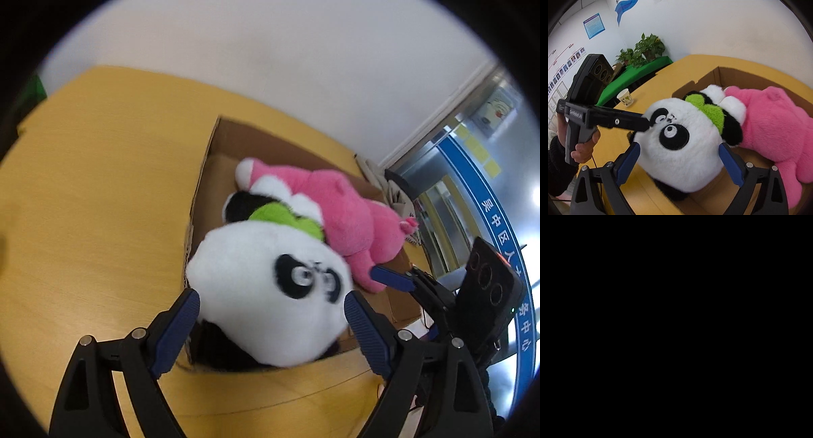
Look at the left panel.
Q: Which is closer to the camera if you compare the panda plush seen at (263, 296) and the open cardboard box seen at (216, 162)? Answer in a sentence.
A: Of the open cardboard box seen at (216, 162) and the panda plush seen at (263, 296), the one nearer the lens is the panda plush.
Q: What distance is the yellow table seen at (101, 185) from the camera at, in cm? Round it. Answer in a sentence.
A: The camera is separated from the yellow table seen at (101, 185) by 22 cm.
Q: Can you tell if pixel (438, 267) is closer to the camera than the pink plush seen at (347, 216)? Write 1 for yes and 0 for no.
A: 0
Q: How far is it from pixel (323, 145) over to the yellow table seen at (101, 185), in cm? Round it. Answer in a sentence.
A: Pixel (323, 145) and the yellow table seen at (101, 185) are 67 cm apart.
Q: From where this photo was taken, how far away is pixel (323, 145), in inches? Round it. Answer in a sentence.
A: The distance from the camera to pixel (323, 145) is 26 in.
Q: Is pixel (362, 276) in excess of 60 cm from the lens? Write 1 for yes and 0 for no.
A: 0
